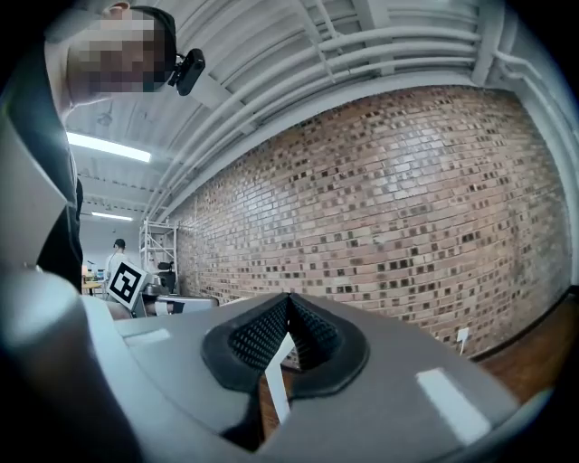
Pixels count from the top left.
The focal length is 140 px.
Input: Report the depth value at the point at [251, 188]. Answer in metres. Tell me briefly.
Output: 1.340 m, roughly.
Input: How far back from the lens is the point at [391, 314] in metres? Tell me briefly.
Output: It's about 0.669 m away.
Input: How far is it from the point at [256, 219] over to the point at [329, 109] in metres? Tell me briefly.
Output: Roughly 1.244 m in a straight line.
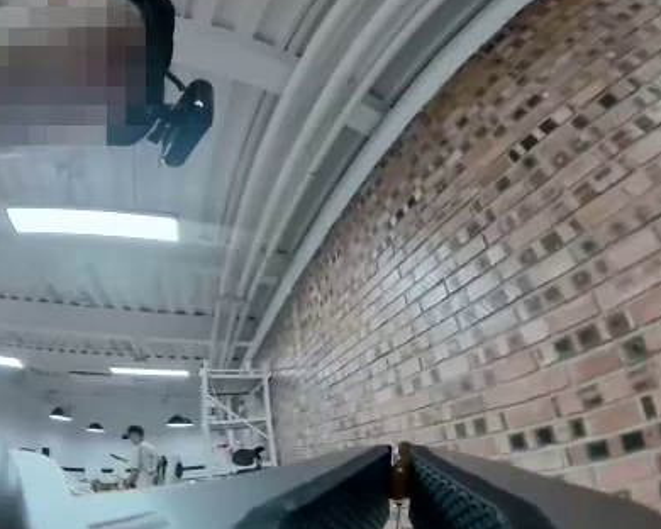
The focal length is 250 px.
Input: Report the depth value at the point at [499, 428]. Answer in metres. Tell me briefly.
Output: 0.455 m, roughly.
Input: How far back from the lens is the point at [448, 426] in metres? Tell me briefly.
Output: It's about 0.595 m away.
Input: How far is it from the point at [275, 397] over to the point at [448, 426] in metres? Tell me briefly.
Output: Roughly 1.982 m in a straight line.
